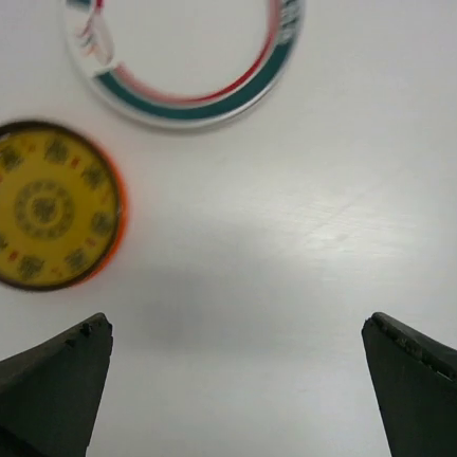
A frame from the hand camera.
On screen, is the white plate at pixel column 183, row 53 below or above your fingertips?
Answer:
above
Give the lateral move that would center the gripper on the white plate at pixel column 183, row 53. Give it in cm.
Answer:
4.9 cm left
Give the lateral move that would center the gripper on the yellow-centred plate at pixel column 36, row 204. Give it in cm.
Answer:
18.5 cm left
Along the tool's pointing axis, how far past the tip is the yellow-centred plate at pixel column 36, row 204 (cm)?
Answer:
21.1 cm
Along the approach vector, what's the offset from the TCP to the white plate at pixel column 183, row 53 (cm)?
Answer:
31.7 cm
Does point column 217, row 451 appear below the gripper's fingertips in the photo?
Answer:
yes
